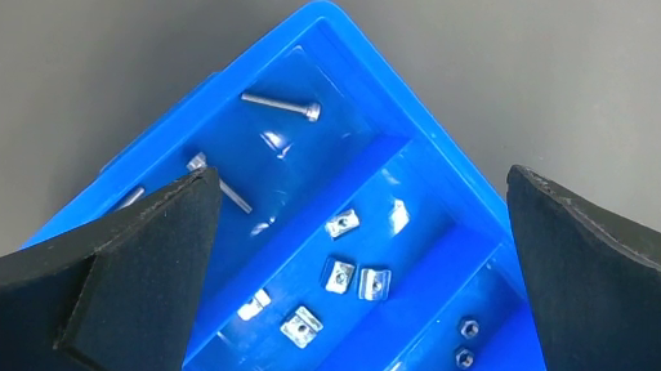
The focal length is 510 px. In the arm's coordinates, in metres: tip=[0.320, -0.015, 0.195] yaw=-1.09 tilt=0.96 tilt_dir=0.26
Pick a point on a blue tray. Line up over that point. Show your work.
Blue tray: pixel (375, 157)
Spot straight below the gripper: (284, 159)
Offset right in the image ~ 0.049 m
Offset up in the image ~ 0.001 m
Image right, in the arm's axes = (cos(yaw), sin(yaw)) = (cos(-1.09), sin(-1.09)) = (0.462, -0.887)
Image up, in the arm's axes = (-sin(yaw), cos(yaw)) = (0.887, 0.462)
Move = offset right * image right + offset up * image up = 0.049 * (0.462, -0.887) + 0.001 * (0.887, 0.462) = (0.024, -0.043) m
Goal = tip + move = (0.320, -0.015) + (0.024, -0.043) = (0.344, -0.058) m
Distance to move = sqrt(0.024**2 + (-0.043)**2) = 0.049 m
Already lined up (within 0.02 m)? 0.049 >= 0.02, so no
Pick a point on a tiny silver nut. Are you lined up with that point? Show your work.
Tiny silver nut: pixel (464, 358)
Spot straight below the gripper: (284, 159)
Offset right in the image ~ 0.127 m
Offset up in the image ~ -0.141 m
Image right, in the arm's axes = (cos(yaw), sin(yaw)) = (cos(-1.09), sin(-1.09)) = (0.462, -0.887)
Image up, in the arm's axes = (-sin(yaw), cos(yaw)) = (0.887, 0.462)
Move = offset right * image right + offset up * image up = 0.127 * (0.462, -0.887) + (-0.141) * (0.887, 0.462) = (-0.066, -0.178) m
Goal = tip + move = (0.320, -0.015) + (-0.066, -0.178) = (0.254, -0.193) m
Distance to move = sqrt((-0.066)**2 + (-0.178)**2) = 0.190 m
Lined up (within 0.02 m)? 0.190 >= 0.02, so no
